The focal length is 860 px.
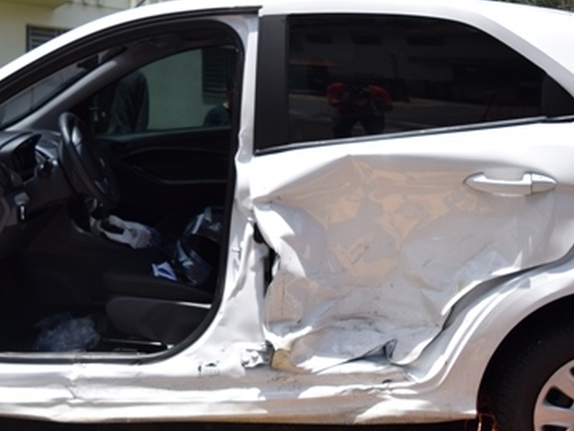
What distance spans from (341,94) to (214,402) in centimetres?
123

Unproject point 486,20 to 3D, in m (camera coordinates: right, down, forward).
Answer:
(0.73, -0.72, 3.26)

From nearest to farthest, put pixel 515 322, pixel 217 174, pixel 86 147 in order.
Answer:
pixel 515 322
pixel 86 147
pixel 217 174

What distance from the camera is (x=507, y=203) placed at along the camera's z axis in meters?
3.10

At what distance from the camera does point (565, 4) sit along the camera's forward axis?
2852 cm

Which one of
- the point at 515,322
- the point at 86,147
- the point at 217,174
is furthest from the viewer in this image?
the point at 217,174

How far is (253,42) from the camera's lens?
3.26 m

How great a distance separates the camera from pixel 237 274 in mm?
3159

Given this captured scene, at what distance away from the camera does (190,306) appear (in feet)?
11.5

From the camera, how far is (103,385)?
3.22m

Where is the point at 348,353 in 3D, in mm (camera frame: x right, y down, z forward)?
(219, 500, 3175)

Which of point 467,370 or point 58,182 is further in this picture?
point 58,182

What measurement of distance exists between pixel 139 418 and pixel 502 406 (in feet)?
4.35

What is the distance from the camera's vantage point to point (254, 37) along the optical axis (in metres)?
3.26

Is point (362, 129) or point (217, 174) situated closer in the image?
point (362, 129)

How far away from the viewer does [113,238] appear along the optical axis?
4.04 meters

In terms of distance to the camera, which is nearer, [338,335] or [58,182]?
[338,335]

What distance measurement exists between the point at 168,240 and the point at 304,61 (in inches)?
51.9

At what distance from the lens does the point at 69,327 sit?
385cm

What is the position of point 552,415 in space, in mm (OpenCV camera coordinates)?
(936, 710, 3172)

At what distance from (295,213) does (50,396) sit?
1.17m

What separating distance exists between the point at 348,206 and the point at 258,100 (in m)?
0.52

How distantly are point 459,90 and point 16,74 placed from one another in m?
1.68
